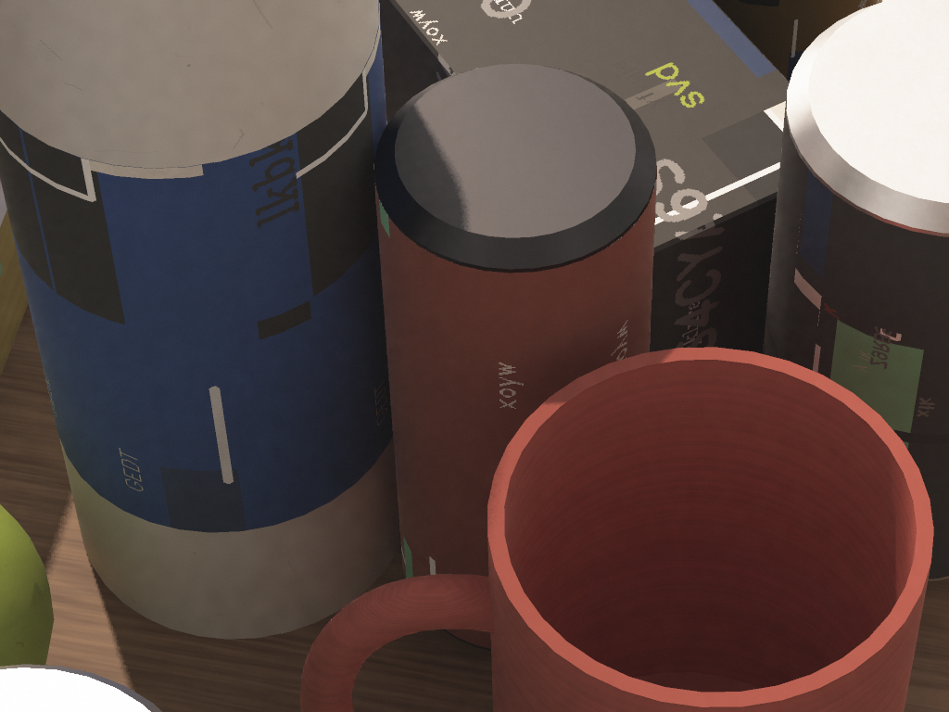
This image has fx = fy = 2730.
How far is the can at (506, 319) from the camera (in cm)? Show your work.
Physical size ≈ 5.2 cm
Edge pixels: (385, 328), (651, 309)
Apparent size = √((651 - 385)² + (328 - 309)²) = 267 px
Distance from the camera = focal length · physical size / apparent size = 2730 · 5.2 / 267 = 53.2 cm
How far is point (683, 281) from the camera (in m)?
0.590
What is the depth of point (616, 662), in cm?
58.1
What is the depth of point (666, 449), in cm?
52.7
